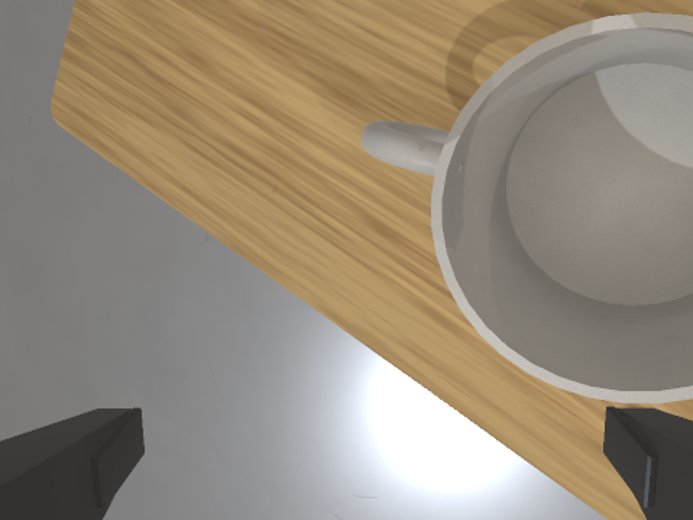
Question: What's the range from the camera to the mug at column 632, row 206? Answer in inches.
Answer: 7.8 in.

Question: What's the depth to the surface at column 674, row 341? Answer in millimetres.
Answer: 162 mm.

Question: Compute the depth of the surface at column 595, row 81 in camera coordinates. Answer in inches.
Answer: 7.7 in.

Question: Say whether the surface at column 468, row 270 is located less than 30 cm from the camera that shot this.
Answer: Yep.

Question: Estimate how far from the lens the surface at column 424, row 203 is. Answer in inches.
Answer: 9.4 in.

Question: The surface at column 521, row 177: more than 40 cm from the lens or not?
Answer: Nope.

